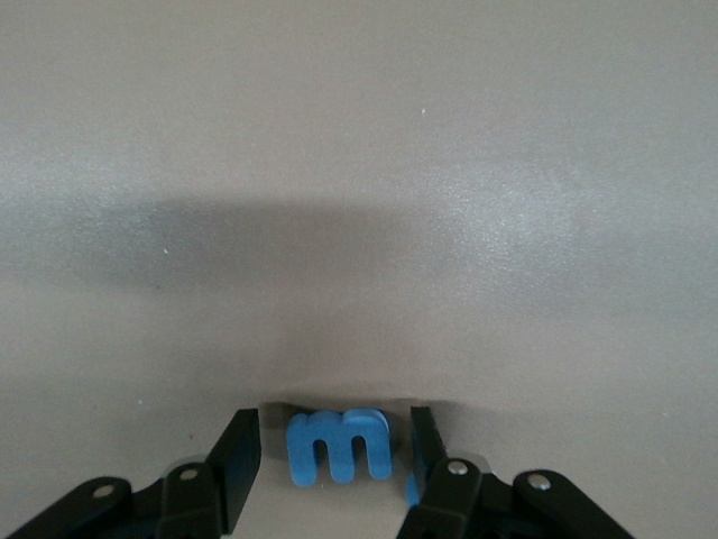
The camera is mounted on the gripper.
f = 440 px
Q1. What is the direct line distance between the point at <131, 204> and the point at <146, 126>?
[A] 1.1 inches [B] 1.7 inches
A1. A

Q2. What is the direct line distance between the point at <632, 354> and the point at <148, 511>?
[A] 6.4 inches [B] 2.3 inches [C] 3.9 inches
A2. A

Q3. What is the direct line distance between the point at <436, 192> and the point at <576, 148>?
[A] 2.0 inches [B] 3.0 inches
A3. A

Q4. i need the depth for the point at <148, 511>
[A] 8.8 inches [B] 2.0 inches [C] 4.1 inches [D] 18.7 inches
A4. C

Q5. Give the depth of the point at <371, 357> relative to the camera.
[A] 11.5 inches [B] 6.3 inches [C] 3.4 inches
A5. B

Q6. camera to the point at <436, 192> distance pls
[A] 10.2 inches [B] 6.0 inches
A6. B

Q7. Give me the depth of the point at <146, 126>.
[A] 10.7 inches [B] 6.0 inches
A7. B

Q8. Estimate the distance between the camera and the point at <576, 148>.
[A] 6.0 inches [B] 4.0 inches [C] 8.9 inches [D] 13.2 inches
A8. A

